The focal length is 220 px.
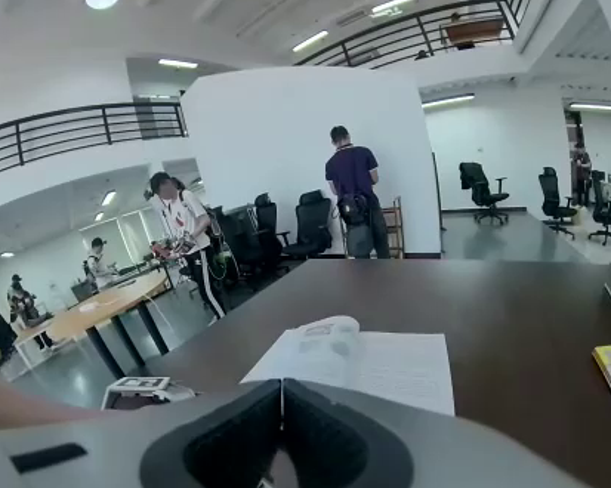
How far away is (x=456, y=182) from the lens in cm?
428.9

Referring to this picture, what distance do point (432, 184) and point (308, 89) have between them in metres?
1.992

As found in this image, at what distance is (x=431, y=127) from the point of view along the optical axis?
14.051ft

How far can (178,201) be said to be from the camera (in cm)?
180.3

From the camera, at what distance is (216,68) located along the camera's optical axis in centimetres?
527.8

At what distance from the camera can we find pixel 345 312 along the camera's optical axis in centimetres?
57.0

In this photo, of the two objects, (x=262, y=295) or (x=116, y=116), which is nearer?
(x=262, y=295)

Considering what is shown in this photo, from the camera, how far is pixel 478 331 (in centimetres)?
37.9

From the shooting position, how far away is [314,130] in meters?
2.905

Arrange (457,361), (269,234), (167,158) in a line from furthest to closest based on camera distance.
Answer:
(167,158), (269,234), (457,361)

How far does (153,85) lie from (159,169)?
3.657 meters

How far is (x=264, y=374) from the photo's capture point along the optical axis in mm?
376

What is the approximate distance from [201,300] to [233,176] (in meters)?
2.208

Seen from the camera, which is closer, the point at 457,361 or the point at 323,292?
the point at 457,361

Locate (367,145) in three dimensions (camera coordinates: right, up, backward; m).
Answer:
(0.766, 1.209, -2.650)

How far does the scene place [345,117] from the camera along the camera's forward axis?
267.3cm

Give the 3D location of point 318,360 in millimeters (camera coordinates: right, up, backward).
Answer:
(27, -207, -367)

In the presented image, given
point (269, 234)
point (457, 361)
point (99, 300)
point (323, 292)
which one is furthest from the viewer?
point (269, 234)

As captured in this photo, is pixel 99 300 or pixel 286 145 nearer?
pixel 99 300

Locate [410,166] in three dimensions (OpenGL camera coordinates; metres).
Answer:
(1.227, 0.920, -2.492)

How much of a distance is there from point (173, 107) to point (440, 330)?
577.5 cm

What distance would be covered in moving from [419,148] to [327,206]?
4.286 feet

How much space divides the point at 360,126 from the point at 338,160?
38.43 inches
